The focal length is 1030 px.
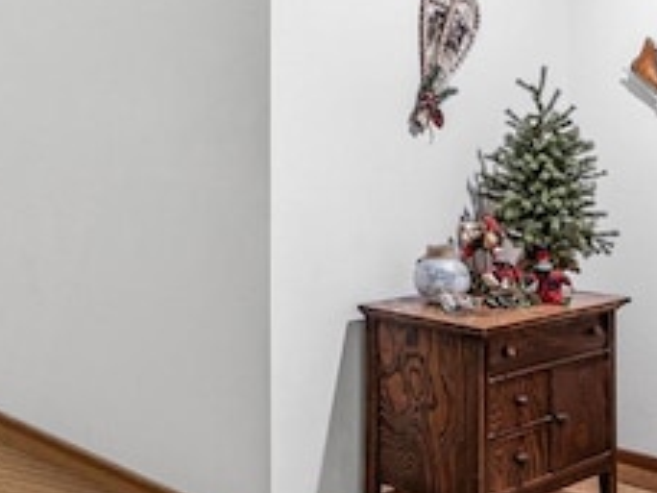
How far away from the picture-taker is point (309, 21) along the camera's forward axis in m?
3.12

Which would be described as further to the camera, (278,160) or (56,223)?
(56,223)

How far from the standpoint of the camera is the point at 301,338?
3.21 metres

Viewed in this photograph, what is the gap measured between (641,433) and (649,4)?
61.2 inches

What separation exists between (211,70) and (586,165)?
52.5 inches

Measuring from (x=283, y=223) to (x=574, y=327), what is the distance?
102 cm

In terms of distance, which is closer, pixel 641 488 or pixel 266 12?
pixel 266 12

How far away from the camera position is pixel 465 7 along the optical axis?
3.65 meters

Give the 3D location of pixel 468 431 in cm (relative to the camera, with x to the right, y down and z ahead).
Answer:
(37, 51, 318)

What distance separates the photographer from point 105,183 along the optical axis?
3.61 meters

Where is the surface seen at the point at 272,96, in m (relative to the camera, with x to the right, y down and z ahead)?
(-0.17, -0.44, 3.05)

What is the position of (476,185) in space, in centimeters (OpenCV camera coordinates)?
(50, -22, 378)

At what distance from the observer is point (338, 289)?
10.9 ft

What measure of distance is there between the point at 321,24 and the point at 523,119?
41.2 inches

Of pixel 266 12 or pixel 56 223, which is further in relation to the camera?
pixel 56 223

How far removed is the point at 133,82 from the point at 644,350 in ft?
6.86

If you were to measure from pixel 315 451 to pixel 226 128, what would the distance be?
40.1 inches

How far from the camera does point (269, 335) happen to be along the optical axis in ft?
10.3

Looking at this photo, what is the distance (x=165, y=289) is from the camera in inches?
135

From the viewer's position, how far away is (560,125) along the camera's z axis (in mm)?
3666

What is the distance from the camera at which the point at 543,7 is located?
4.01 m
